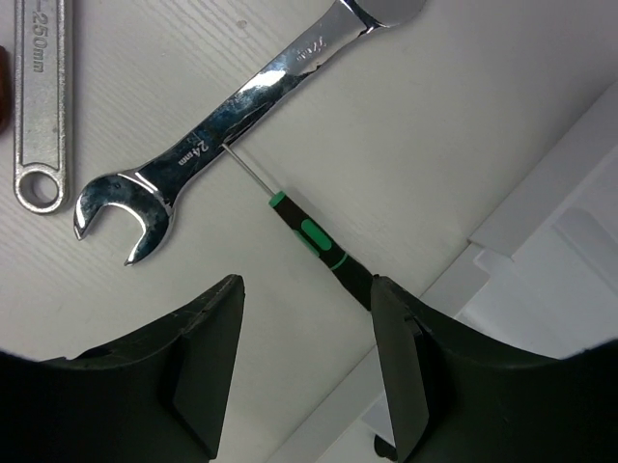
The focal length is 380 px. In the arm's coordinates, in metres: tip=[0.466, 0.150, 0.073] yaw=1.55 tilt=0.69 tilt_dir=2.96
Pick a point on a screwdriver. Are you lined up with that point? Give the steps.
Screwdriver: pixel (352, 275)
Spot straight below the gripper: (292, 246)
Offset right in the image ≈ 0.032 m
Offset up in the image ≈ -0.016 m
Image right, in the arm's axes = (cos(yaw), sin(yaw)) = (cos(1.55), sin(1.55)) = (0.021, 1.000)
Image up, in the arm's axes = (-sin(yaw), cos(yaw)) = (-1.000, 0.021)
Move = offset right * image right + offset up * image up = 0.032 * (0.021, 1.000) + (-0.016) * (-1.000, 0.021) = (0.017, 0.032) m
Target = tip + move = (0.466, 0.150) + (0.017, 0.032) = (0.483, 0.182) m
Length of the move = sqrt(0.017^2 + 0.032^2) = 0.036 m
Lined up (within 0.02 m)? 0.036 >= 0.02, so no
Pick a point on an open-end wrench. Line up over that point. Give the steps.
Open-end wrench: pixel (147, 190)
Spot straight below the gripper: (292, 246)
Offset right in the image ≈ -0.076 m
Offset up in the image ≈ 0.033 m
Image right, in the arm's axes = (cos(yaw), sin(yaw)) = (cos(1.55), sin(1.55)) = (0.021, 1.000)
Image up, in the arm's axes = (-sin(yaw), cos(yaw)) = (-1.000, 0.021)
Move = offset right * image right + offset up * image up = -0.076 * (0.021, 1.000) + 0.033 * (-1.000, 0.021) = (-0.035, -0.075) m
Target = tip + move = (0.466, 0.150) + (-0.035, -0.075) = (0.431, 0.075) m
Length of the move = sqrt((-0.035)^2 + (-0.075)^2) = 0.083 m
Already lined up (within 0.02 m)? 0.083 >= 0.02, so no
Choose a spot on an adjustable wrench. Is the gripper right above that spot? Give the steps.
Adjustable wrench: pixel (42, 19)
Spot straight below the gripper: (292, 246)
Offset right in the image ≈ -0.115 m
Offset up in the image ≈ 0.114 m
Image right, in the arm's axes = (cos(yaw), sin(yaw)) = (cos(1.55), sin(1.55)) = (0.021, 1.000)
Image up, in the arm's axes = (-sin(yaw), cos(yaw)) = (-1.000, 0.021)
Move = offset right * image right + offset up * image up = -0.115 * (0.021, 1.000) + 0.114 * (-1.000, 0.021) = (-0.116, -0.113) m
Target = tip + move = (0.466, 0.150) + (-0.116, -0.113) = (0.350, 0.037) m
Length of the move = sqrt((-0.116)^2 + (-0.113)^2) = 0.162 m
Lined up (within 0.02 m)? 0.162 >= 0.02, so no
